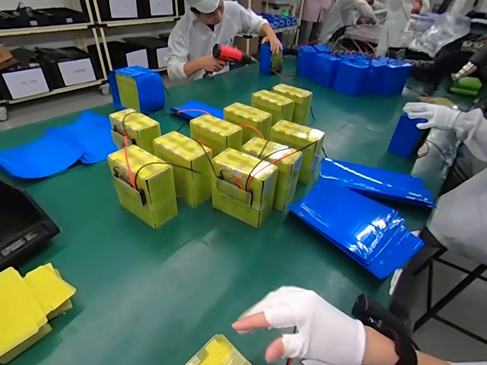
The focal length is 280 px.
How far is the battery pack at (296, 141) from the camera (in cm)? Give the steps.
Endpoints: (314, 128), (299, 182)
Physical size: about 16.7 cm
Size in the image = sqrt((314 - 299)^2 + (182 - 128)^2) = 56 px
Distance from the camera = focal length * physical size / size in the image = 280 * 16.7 / 56 = 83.5 cm
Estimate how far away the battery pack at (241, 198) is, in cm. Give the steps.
Endpoints: (246, 153), (246, 223)
Physical size: about 16.9 cm
Size in the image = 223 - 153 = 70 px
Distance from the camera = focal length * physical size / size in the image = 280 * 16.9 / 70 = 67.6 cm
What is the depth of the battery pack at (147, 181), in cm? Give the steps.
Endpoints: (142, 148), (142, 221)
Physical size: about 17.1 cm
Size in the image = 221 - 148 = 73 px
Distance from the camera = focal length * physical size / size in the image = 280 * 17.1 / 73 = 65.6 cm
